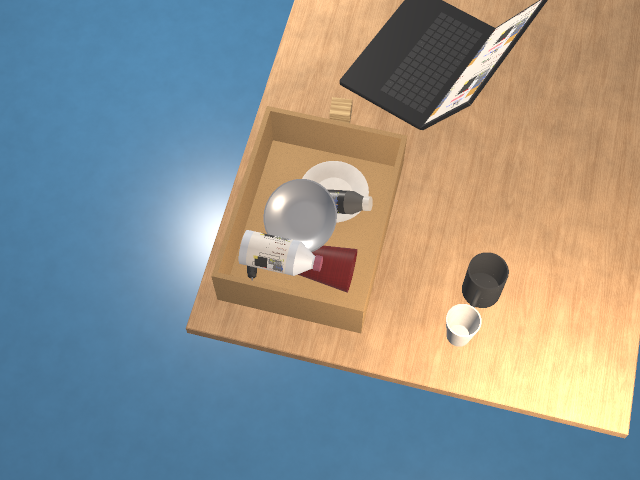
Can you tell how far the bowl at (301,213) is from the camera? about 1.98 m
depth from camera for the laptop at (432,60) about 2.24 m
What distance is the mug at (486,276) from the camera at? about 2.02 m
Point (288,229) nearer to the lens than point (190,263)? yep
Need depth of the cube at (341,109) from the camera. about 2.14 m
